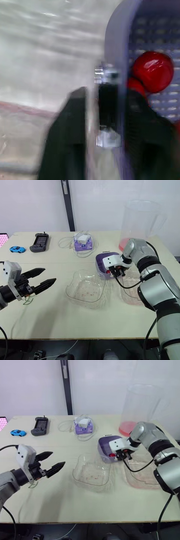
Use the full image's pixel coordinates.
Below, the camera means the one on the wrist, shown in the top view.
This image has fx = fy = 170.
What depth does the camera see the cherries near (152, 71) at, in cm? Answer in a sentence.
The z-distance from the camera to the cherries near (152, 71) is 11.6 cm.
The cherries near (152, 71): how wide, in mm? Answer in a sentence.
From the image, the width of the cherries near (152, 71) is estimated at 26 mm.
